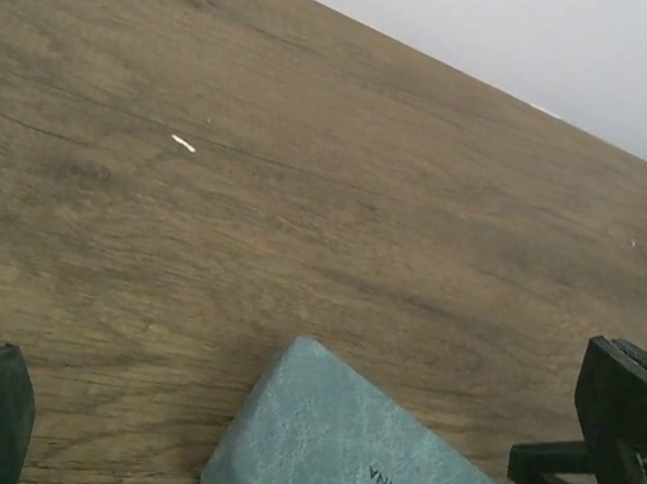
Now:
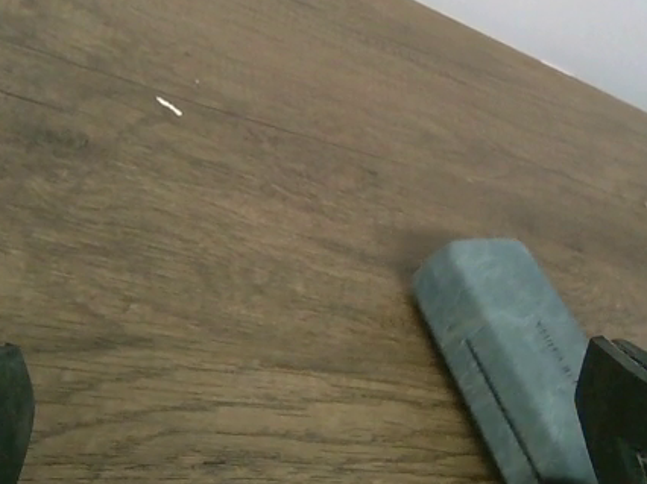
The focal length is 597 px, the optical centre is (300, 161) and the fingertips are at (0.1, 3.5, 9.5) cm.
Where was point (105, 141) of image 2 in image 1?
[125, 175]
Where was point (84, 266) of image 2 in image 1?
[107, 289]
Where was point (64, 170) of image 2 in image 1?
[88, 200]
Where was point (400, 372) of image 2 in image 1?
[398, 394]
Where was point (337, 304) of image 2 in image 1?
[339, 329]
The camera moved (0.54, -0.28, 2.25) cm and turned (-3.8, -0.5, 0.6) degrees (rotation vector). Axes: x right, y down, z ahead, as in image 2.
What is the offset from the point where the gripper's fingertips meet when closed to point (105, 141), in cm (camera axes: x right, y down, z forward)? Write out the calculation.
In image 1: (125, 175)
Lens distortion: small
Corrected for the turn = (125, 175) rotated by (3.8, 0.5, -0.6) degrees = (131, 137)
Disparity in x = 131 - 105 = 26 px
Pixels from centre = 131 - 300 = -169 px
Depth = (focal length · move right - pixels from centre · move ahead) / disparity = (597 · 0.54 - (-169) · 2.25) / 26 = (322.38 - (-380.25)) / 26 = 702.63 / 26 = 27.0 cm
Right of the camera = (x - centre x) · depth / focal length = (105 - 300) · 27.0 / 597 = -8.8 cm
Down from the camera = (y - centre y) · depth / focal length = (141 - 161) · 27.0 / 597 = -0.9 cm
Offset = (right, down, depth) - fingertips = (-8.8, -0.9, 27.0) - (0.1, 3.5, 9.5) = (-8.9, -4.4, 17.5) cm
Would closing now pinch that exact spot? no
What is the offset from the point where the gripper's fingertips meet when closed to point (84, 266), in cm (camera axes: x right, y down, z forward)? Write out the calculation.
In image 1: (107, 289)
Lens distortion: small
Corrected for the turn = (107, 289) rotated by (3.8, 0.5, -0.6) degrees = (116, 250)
Disparity in x = 116 - 84 = 32 px
Pixels from centre = 116 - 300 = -184 px
Depth = (focal length · move right - pixels from centre · move ahead) / disparity = (597 · 0.54 - (-184) · 2.25) / 32 = (322.38 - (-414)) / 32 = 736.38 / 32 = 23.0 cm
Right of the camera = (x - centre x) · depth / focal length = (84 - 300) · 23.0 / 597 = -8.3 cm
Down from the camera = (y - centre y) · depth / focal length = (266 - 161) · 23.0 / 597 = 4.0 cm
Offset = (right, down, depth) - fingertips = (-8.3, 4.0, 23.0) - (0.1, 3.5, 9.5) = (-8.4, 0.5, 13.5) cm
Would closing now pinch that exact spot? no
